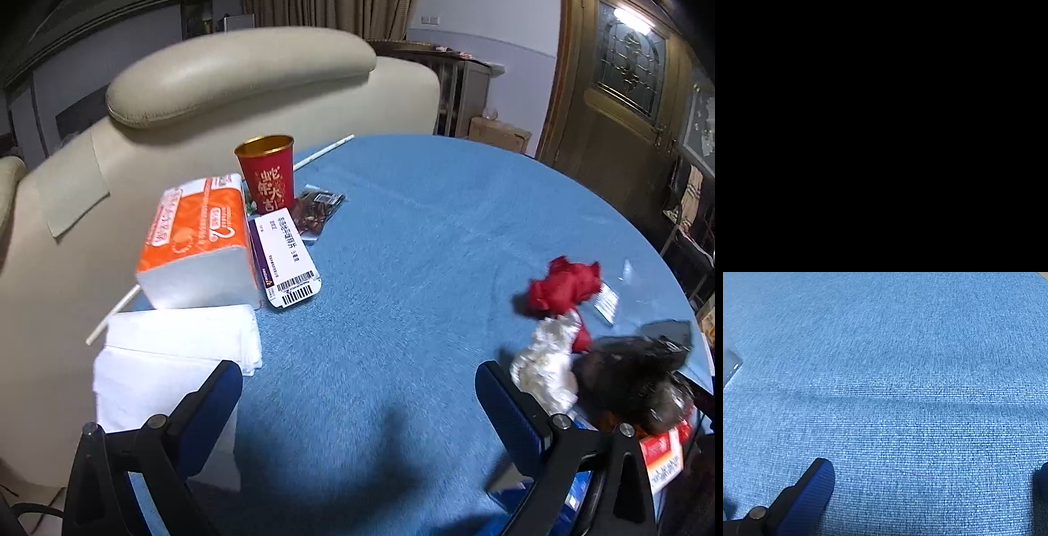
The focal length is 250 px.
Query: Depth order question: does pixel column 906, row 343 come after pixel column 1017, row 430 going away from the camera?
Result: yep
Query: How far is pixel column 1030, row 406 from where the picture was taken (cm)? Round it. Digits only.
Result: 12
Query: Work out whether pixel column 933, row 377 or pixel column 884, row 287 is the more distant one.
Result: pixel column 884, row 287
